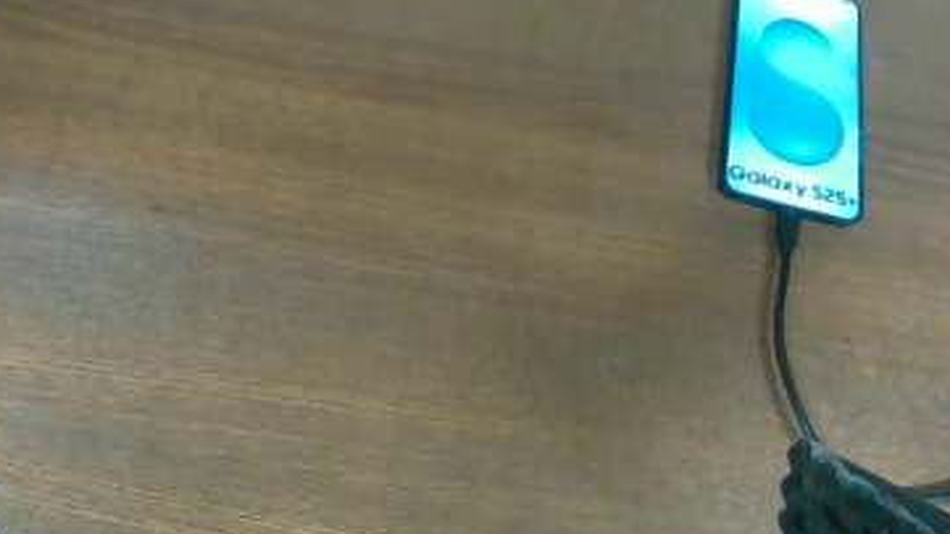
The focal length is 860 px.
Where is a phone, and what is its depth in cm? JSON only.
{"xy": [793, 164], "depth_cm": 45.9}
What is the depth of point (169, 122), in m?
0.44
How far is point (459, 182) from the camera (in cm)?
44.3
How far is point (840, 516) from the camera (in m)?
0.08
